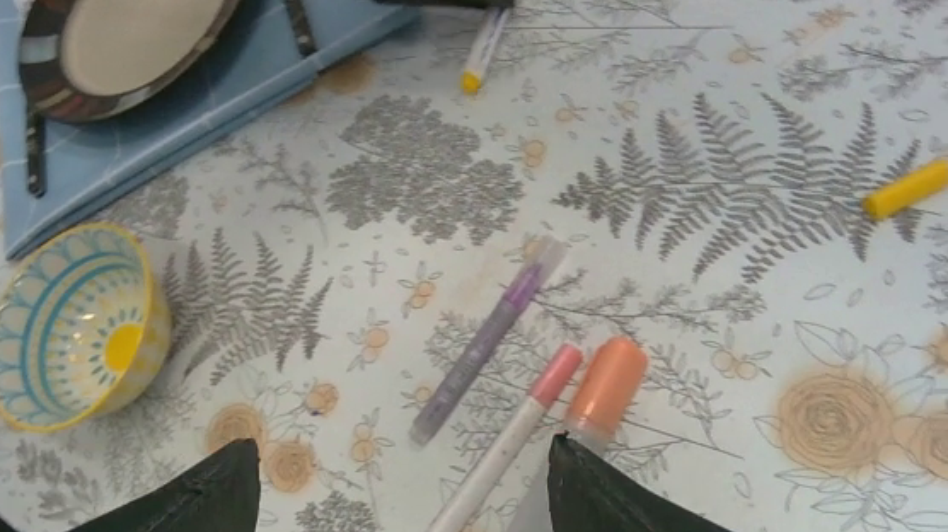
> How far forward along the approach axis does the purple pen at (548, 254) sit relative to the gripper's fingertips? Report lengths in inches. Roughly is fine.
7 in in the pointing direction.
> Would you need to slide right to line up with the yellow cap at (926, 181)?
yes
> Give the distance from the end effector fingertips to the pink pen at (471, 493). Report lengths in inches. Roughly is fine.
7 in, roughly.
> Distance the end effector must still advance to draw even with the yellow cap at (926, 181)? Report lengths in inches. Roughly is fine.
Looks like 6 in.
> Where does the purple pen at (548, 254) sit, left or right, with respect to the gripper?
The answer is right.
